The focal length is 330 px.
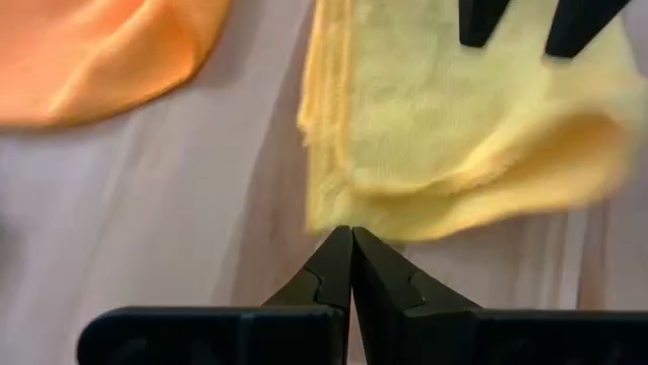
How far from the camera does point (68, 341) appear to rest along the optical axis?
0.536 feet

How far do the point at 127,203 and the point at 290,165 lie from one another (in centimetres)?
9.1

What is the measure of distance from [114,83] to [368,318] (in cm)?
18.3

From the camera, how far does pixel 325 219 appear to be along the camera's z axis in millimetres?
169

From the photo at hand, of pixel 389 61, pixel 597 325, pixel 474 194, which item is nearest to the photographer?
pixel 597 325

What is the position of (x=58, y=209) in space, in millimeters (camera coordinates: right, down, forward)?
(-144, 15, 177)

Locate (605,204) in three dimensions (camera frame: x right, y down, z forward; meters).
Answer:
(0.152, 0.012, 0.174)

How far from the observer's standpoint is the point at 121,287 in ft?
0.55

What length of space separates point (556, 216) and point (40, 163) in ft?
0.93

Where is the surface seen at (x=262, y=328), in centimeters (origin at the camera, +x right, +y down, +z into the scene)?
(-0.6, 1.5, 3.4)

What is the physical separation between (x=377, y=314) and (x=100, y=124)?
191mm

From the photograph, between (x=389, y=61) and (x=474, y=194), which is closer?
(x=474, y=194)

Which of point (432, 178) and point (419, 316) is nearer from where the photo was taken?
point (419, 316)

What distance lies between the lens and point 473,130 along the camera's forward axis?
17.8cm

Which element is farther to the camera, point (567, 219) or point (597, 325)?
point (567, 219)

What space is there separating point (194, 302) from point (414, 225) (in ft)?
0.39

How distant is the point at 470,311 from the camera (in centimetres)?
3.6

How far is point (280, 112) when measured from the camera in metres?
0.19

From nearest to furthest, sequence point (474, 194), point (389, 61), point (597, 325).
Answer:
point (597, 325) → point (474, 194) → point (389, 61)

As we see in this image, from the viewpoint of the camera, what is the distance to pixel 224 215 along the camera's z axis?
0.18 meters

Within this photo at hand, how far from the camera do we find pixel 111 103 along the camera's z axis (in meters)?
0.18

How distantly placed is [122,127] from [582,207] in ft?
0.85

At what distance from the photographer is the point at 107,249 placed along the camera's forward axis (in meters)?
0.17
